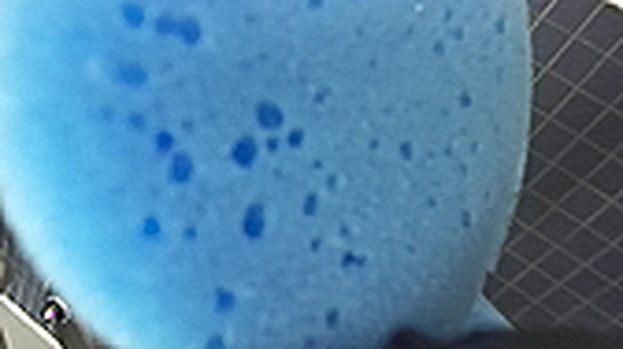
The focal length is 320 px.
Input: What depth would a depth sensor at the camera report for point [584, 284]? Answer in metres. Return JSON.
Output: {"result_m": 0.548}
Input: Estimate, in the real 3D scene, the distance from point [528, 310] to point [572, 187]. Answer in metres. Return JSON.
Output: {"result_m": 0.244}
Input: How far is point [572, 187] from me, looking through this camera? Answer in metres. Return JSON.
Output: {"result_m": 0.511}
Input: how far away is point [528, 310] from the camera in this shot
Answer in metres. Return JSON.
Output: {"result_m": 0.594}
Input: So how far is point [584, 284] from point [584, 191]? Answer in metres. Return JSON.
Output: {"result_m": 0.169}
